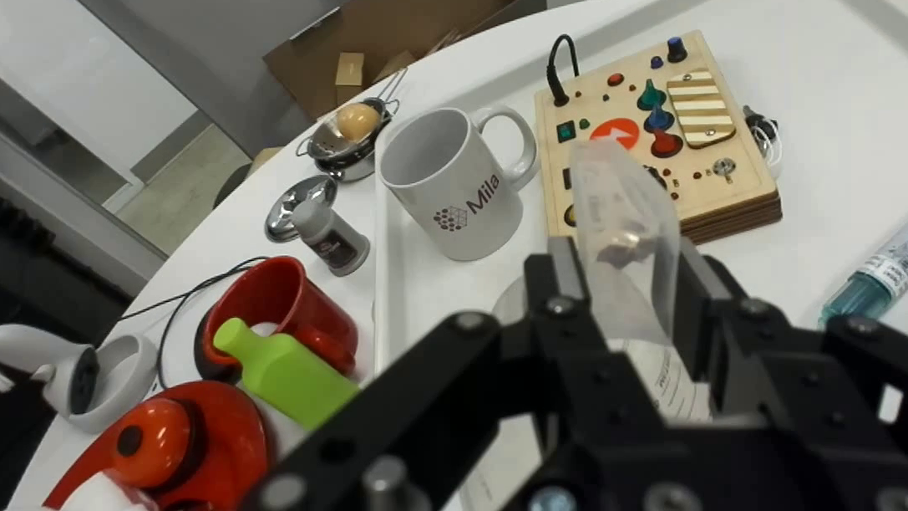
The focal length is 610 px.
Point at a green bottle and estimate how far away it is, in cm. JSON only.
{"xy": [290, 378], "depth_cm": 41.1}
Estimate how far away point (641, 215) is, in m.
0.164
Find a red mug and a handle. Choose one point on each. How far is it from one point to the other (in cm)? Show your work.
Red mug: at (271, 296), depth ~ 49.4 cm
Handle: at (520, 171), depth ~ 52.7 cm
Gap across the image ~ 22.6 cm
Depth gap = 52.7 - 49.4 = 3.3 cm
Distance = sqrt(gap across the image**2 + depth gap**2) = sqrt(22.6**2 + 3.3**2) = 22.8 cm
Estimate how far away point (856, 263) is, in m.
0.364
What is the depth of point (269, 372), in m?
0.399
